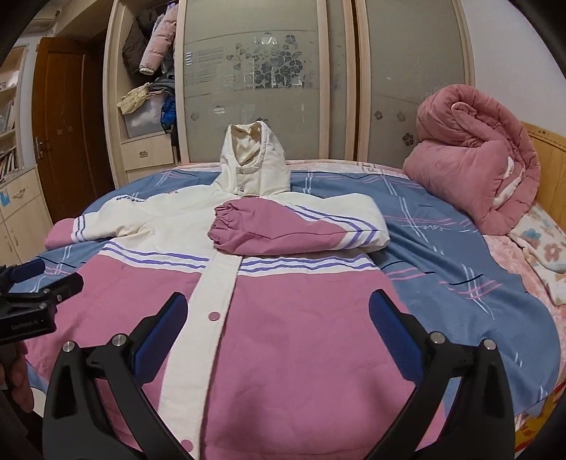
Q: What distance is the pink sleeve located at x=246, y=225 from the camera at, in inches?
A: 14.9
